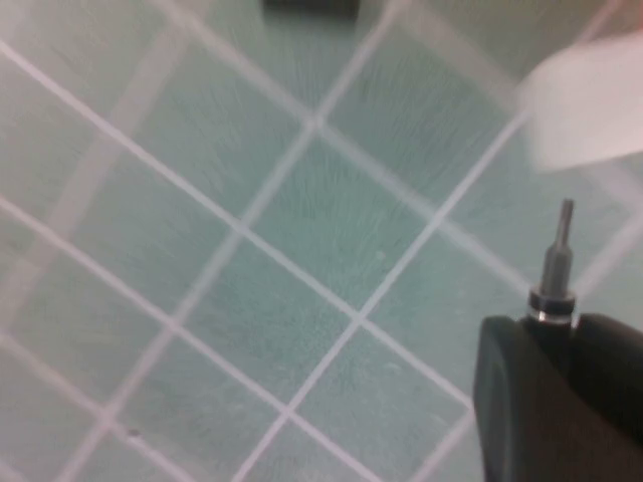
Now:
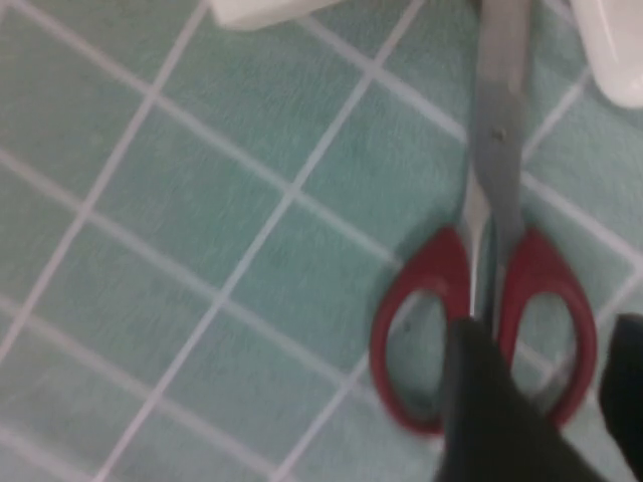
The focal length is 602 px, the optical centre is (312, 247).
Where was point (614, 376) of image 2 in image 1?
on the gripper
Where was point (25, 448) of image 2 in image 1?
out of view
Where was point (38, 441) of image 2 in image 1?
out of view
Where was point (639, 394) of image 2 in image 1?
on the gripper
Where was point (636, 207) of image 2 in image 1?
out of view
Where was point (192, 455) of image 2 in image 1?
out of view
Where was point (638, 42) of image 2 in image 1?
out of view
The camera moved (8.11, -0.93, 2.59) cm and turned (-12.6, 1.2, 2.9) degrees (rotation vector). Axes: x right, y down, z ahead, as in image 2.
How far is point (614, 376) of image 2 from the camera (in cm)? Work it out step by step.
Same point in image 1: it moves with the camera, so can't triangulate
Depth by eye ≈ 11.5 cm
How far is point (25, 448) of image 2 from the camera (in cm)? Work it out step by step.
Same point in image 1: out of view, so can't triangulate
Depth by eye ≈ 19.9 cm
